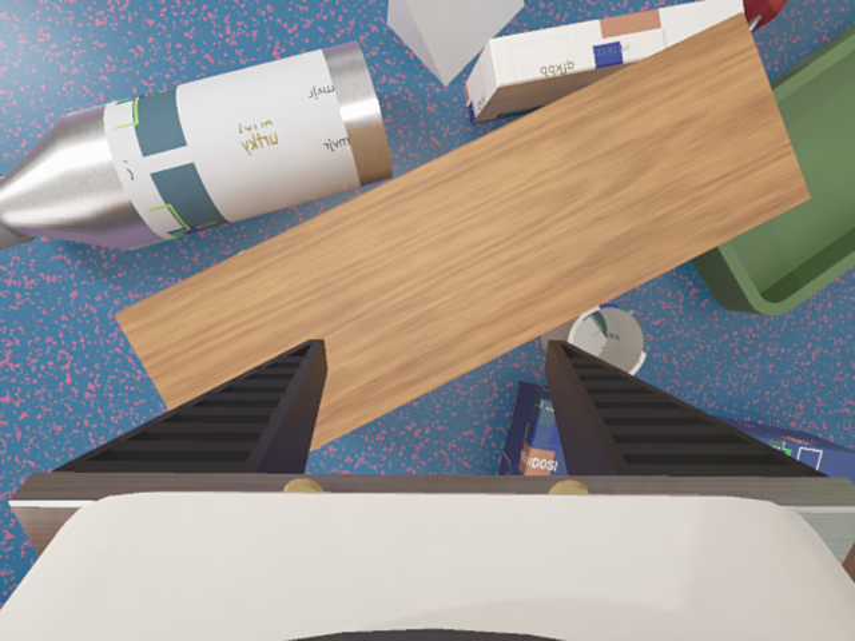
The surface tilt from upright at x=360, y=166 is 35°.
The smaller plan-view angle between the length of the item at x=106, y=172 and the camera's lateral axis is 16°.
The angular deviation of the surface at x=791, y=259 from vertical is 89°.
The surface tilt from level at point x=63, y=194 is 29°.
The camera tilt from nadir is 9°.
